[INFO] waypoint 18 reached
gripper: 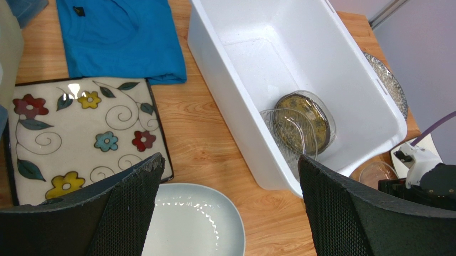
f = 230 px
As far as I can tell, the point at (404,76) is 78.8 centimeters from the camera.
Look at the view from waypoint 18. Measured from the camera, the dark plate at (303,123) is 51.5 centimeters away.
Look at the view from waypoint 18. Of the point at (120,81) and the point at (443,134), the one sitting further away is the point at (443,134).
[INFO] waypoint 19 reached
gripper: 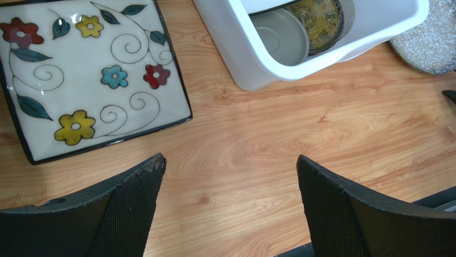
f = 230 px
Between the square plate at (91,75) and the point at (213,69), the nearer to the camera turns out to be the square plate at (91,75).
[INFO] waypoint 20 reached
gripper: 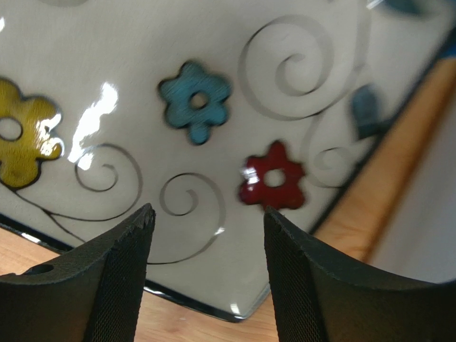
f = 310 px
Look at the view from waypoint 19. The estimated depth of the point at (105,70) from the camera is 32.9 centimeters.
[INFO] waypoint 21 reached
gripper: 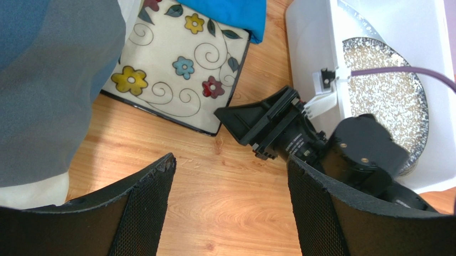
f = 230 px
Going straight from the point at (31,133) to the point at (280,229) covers 41.5 centimeters.
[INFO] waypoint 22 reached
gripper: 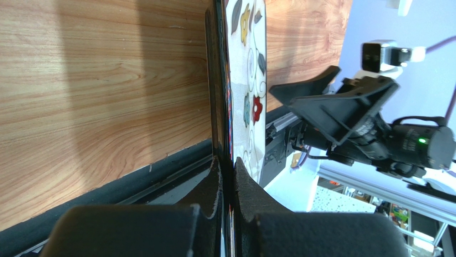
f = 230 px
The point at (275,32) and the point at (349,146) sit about 26.0 centimeters from each other.
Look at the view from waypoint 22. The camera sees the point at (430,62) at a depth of 59.7 centimeters.
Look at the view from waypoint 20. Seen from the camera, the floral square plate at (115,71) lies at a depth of 13.6 centimeters.
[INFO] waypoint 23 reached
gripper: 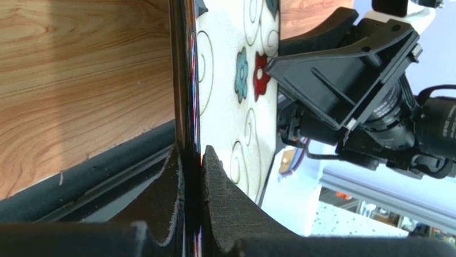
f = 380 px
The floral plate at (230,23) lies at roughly 20.9 centimeters from the camera.
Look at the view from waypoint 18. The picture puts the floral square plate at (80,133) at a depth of 37.7 centimeters.
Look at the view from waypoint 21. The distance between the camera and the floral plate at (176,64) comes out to 37.7 centimeters.
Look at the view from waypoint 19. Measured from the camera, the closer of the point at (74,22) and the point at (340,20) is the point at (74,22).
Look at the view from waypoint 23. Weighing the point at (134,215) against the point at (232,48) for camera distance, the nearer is the point at (134,215).
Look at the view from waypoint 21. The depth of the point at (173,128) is 37.9 centimeters.
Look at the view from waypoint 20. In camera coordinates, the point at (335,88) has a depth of 15.9 centimeters.
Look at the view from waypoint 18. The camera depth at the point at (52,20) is 43.4 centimeters.
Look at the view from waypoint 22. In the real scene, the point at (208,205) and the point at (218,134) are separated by 5.3 centimeters, point to point.
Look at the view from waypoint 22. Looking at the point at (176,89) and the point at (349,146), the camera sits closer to the point at (176,89).
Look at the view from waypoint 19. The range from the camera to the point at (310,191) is 12.2 centimeters.
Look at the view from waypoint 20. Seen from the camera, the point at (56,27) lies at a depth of 12.6 centimeters.
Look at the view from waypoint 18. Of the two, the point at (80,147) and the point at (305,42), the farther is the point at (305,42).
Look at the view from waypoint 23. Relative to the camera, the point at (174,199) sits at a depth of 9.0 centimeters.
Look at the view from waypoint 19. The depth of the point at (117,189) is 8.9 centimeters.
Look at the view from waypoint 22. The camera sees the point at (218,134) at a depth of 12.1 centimeters.
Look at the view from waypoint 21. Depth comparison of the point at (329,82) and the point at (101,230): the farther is the point at (329,82).
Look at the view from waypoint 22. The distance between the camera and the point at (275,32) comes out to 33.2 centimeters.
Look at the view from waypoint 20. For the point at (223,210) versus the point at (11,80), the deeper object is the point at (223,210).
